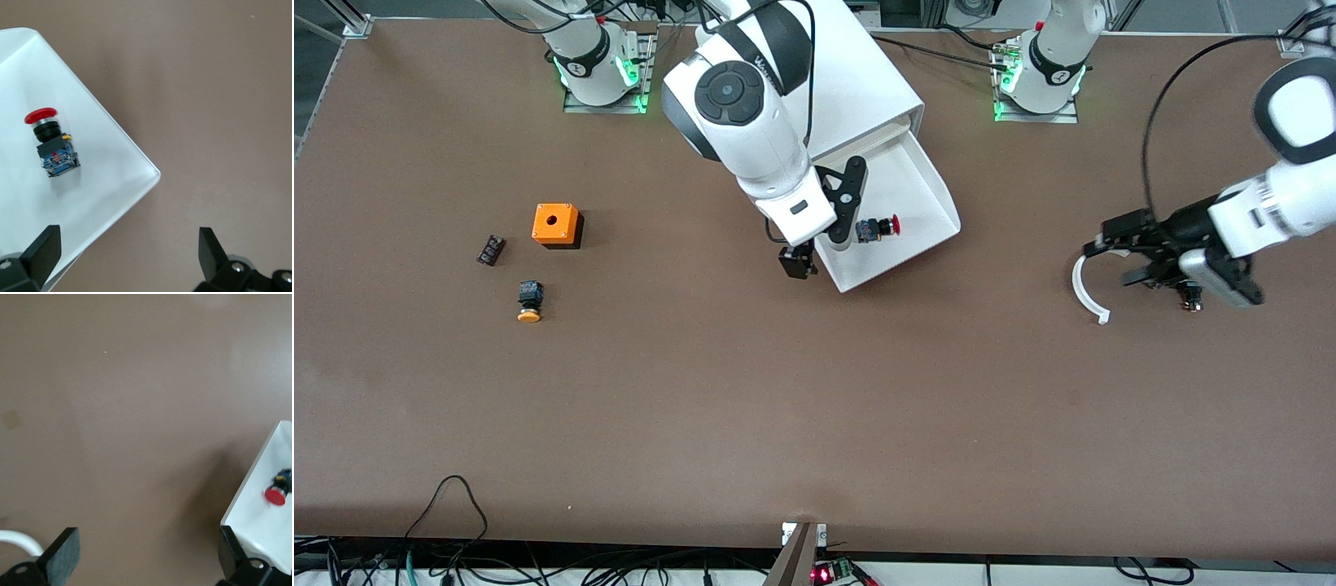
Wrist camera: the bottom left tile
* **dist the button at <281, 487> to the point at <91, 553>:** 38 cm
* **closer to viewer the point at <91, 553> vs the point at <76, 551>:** the point at <76, 551>
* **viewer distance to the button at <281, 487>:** 42 cm
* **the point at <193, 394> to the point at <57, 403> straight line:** 30 cm
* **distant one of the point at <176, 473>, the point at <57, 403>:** the point at <176, 473>
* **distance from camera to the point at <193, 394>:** 56 cm
